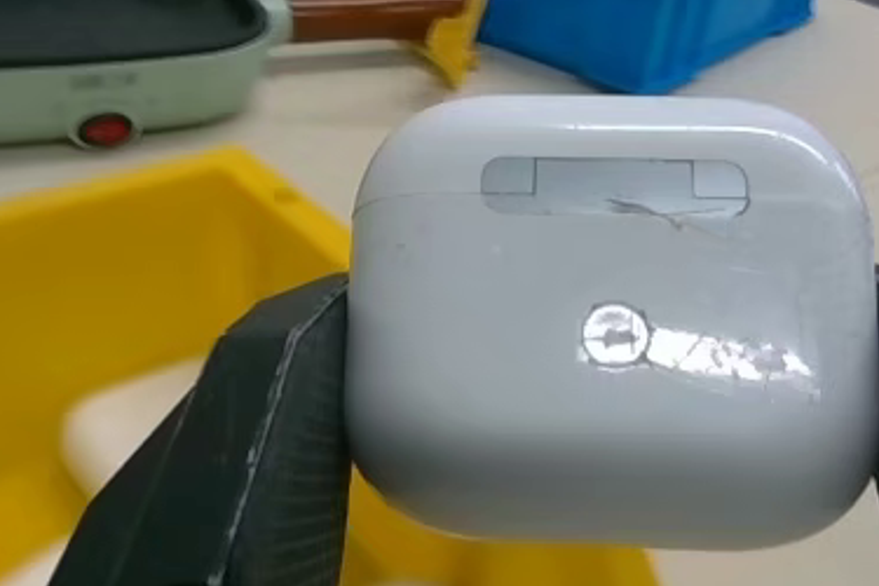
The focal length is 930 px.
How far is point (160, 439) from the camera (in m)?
0.07
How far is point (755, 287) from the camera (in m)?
0.09
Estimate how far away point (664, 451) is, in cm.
8.3
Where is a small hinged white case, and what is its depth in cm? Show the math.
Location: (617, 329)
Endpoints: (349, 315), (876, 327)
Size in pixels = sqrt((876 - 349)^2 + (327 - 315)^2) = 527 px
Physical size ≈ 5.1 cm
Depth = focal length * physical size / size in pixels = 930 * 5.1 / 527 = 9.0 cm
